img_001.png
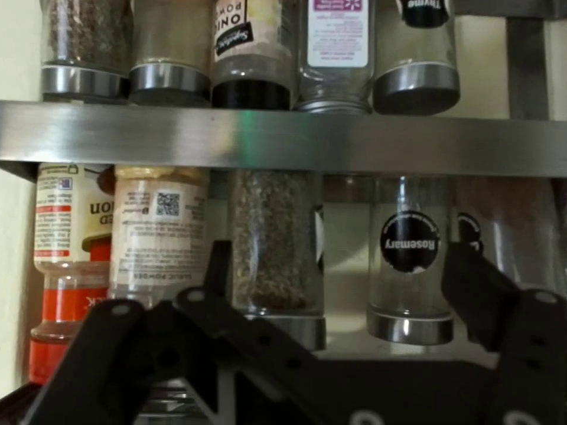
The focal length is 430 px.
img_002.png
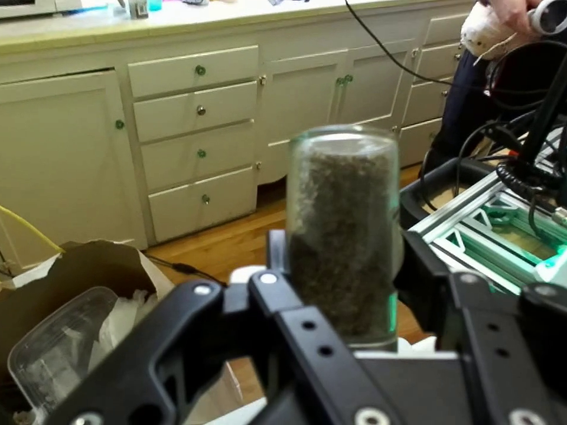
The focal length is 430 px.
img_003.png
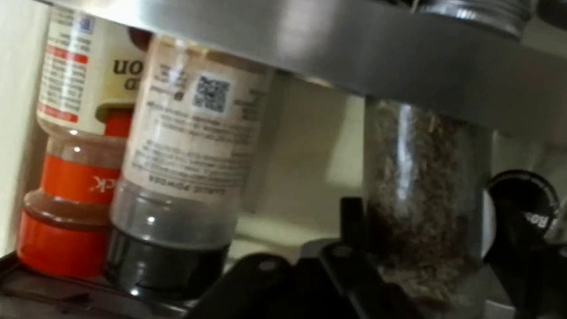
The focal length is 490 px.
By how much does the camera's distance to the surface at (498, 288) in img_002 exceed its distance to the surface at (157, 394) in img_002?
48.6 cm
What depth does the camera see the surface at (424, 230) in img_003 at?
14.5 cm
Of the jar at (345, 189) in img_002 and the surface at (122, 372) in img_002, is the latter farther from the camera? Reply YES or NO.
NO
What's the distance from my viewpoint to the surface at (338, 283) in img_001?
26.1 cm
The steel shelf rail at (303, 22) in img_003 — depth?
13.8 cm
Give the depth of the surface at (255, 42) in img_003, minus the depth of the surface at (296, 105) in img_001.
-9.1 cm
